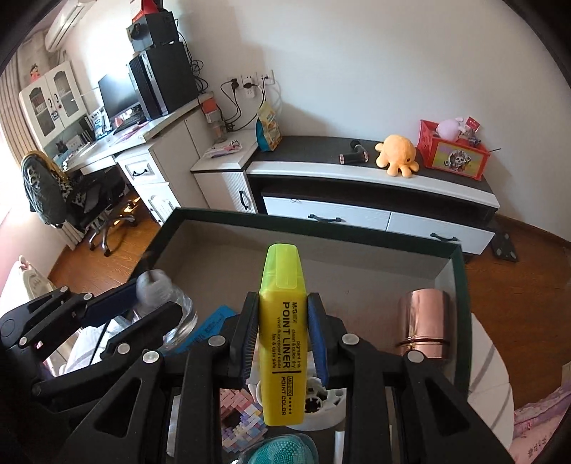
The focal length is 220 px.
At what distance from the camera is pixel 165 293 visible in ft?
0.401

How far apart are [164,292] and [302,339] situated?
0.088 m

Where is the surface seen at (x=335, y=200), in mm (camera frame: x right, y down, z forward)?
(221, -181, 867)

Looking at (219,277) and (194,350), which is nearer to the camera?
(194,350)

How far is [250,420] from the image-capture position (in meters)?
0.112

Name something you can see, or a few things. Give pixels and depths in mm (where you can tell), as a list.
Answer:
- white cup (321, 400): 100 mm
- pixel-block toy (239, 418): 114 mm
- low cabinet (375, 186): 778 mm
- teal brush (282, 452)
- yellow highlighter (282, 339): 101 mm
- copper cup (425, 323): 120 mm

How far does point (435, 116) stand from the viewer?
2.386 ft

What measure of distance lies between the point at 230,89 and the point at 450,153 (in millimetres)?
1111

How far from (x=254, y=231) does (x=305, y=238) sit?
0.048m

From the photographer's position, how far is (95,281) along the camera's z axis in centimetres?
120.0

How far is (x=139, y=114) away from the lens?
100.1cm

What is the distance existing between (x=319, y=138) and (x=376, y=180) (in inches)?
17.09

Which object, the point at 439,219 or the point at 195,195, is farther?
the point at 195,195

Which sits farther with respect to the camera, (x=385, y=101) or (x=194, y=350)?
(x=385, y=101)

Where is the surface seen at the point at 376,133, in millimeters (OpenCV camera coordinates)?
(479, -559, 930)

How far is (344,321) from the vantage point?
171 mm

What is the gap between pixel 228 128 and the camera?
1.116 meters

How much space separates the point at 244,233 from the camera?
209 millimetres
